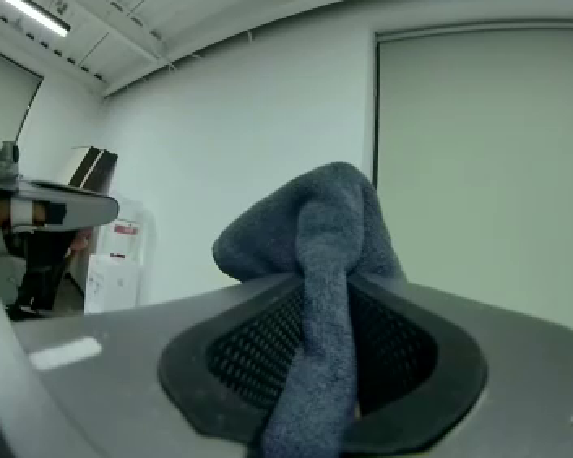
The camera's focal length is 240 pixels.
Which is nearer to us in this shot, the spot at pixel <145, 215> or the pale door panel located at <502, 184>?
Options: the pale door panel located at <502, 184> | the spot at pixel <145, 215>
Answer: the pale door panel located at <502, 184>
please estimate depth for the blue-grey cloth located at <309, 231>
Options: 27.7 centimetres | 44.6 centimetres | 17.2 centimetres | 10.6 centimetres
Answer: 10.6 centimetres
How far from the camera would you say the spot at pixel <502, 109> is?
Options: 141.9 centimetres | 38.9 centimetres | 20.3 centimetres | 74.2 centimetres
Answer: 74.2 centimetres
quick q: the spot at pixel <237, 205> under 300 centimetres from the cam?
Options: No | Yes
Answer: Yes
Tell me the distance between the camera and the spot at pixel <525, 34>.
Options: 41.4 centimetres | 60.5 centimetres
Answer: 60.5 centimetres
Checking: how far is the spot at pixel <379, 69> from the blue-grey cloth located at <309, 231>?
Options: 139.8 centimetres | 320.8 centimetres | 211.7 centimetres
Answer: 139.8 centimetres
